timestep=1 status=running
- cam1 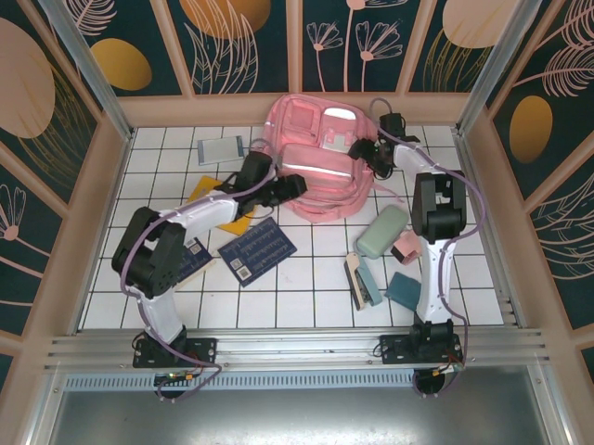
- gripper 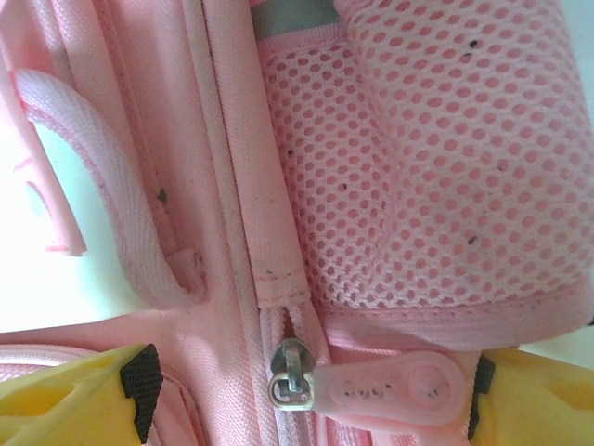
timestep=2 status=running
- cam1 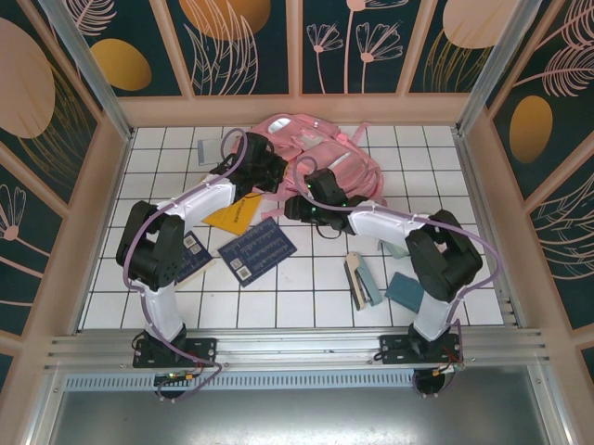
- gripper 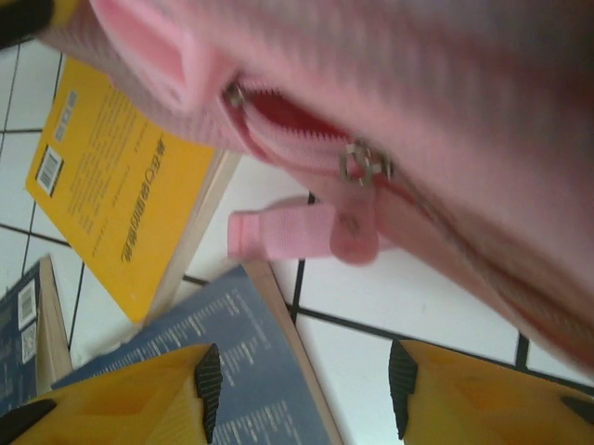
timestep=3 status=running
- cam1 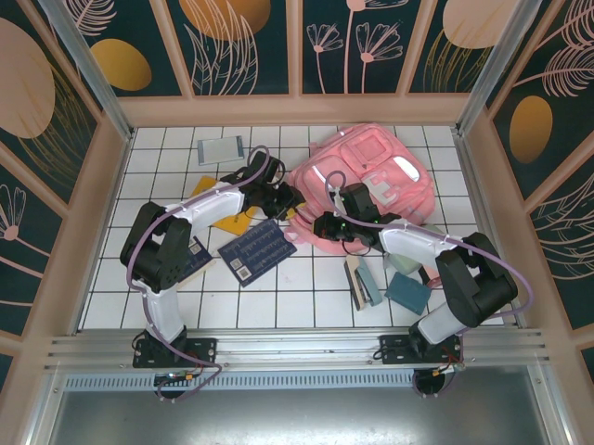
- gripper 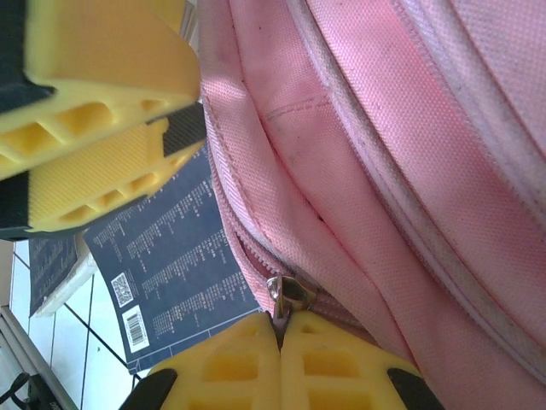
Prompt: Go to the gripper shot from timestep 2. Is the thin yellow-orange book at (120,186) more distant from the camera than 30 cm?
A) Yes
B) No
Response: B

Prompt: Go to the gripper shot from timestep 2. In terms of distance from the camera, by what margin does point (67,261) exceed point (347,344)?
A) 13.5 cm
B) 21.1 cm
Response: A

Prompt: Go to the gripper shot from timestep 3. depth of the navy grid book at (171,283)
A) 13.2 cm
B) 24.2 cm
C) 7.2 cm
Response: B

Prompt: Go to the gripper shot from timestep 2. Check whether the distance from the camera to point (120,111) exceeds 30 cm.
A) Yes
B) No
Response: B

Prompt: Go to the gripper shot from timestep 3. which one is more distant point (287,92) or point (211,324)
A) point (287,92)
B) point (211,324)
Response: B

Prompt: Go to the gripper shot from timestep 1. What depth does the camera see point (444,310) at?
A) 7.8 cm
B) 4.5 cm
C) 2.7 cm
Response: A

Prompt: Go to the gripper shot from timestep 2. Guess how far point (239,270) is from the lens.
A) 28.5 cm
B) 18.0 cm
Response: B

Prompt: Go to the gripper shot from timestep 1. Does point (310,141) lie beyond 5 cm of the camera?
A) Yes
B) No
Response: A

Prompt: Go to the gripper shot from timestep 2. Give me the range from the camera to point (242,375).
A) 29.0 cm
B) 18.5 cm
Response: B

